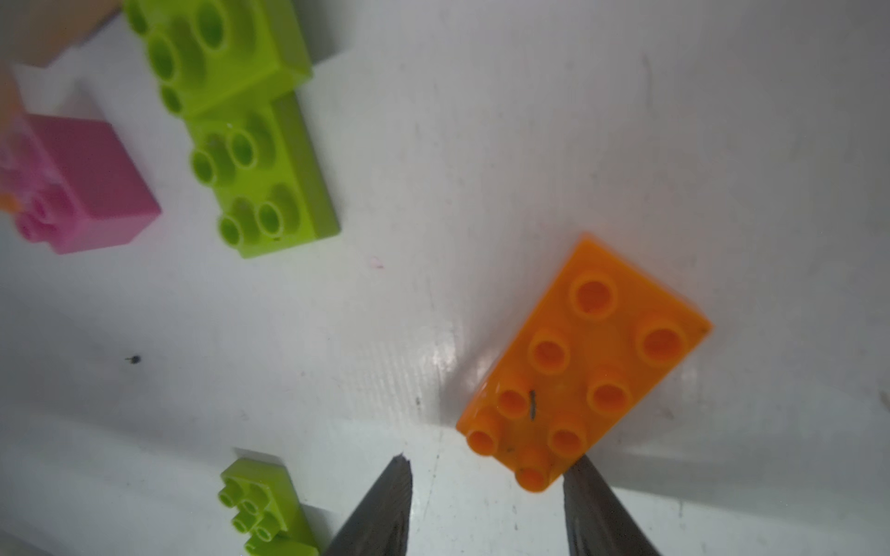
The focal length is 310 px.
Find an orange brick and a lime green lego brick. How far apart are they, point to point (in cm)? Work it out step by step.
Orange brick: pixel (607, 332), depth ≈ 6.8 cm
Lime green lego brick: pixel (226, 54), depth ≈ 6.3 cm
Offset across the image ≈ 9.6 cm
Depth offset = 6.8 - 6.3 = 0.5 cm
Total distance = √(offset across the image² + depth offset²) = √(9.6² + 0.5²) = 9.6 cm
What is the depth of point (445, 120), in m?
0.074
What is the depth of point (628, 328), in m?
0.067
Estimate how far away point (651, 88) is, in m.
0.061
